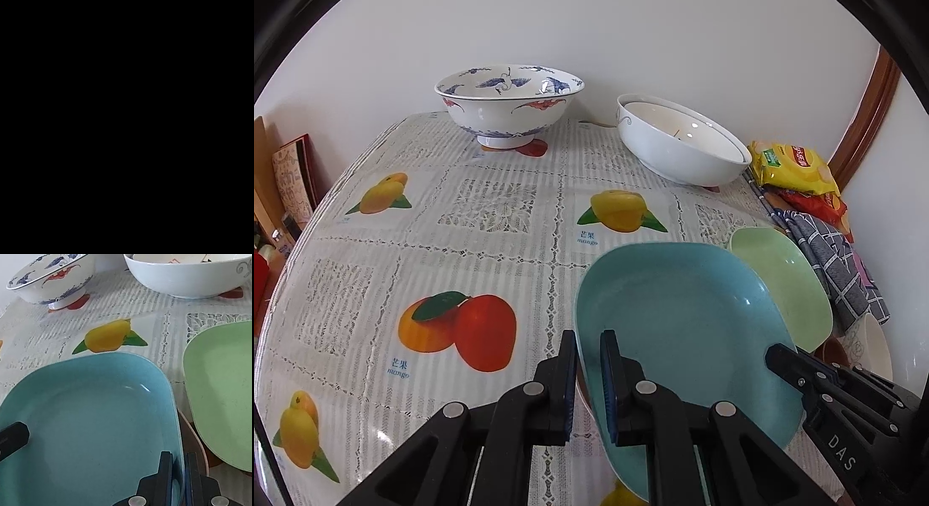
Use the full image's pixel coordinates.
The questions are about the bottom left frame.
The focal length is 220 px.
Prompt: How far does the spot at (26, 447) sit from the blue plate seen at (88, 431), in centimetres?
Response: Around 5.8 cm.

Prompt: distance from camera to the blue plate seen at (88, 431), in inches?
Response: Around 6.7 in.

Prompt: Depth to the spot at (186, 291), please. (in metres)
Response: Around 0.249 m.

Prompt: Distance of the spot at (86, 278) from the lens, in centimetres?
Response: Around 33.5 cm.

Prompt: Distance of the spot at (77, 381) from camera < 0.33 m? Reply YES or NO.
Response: YES.

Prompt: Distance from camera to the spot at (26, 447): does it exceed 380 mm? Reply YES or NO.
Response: NO.

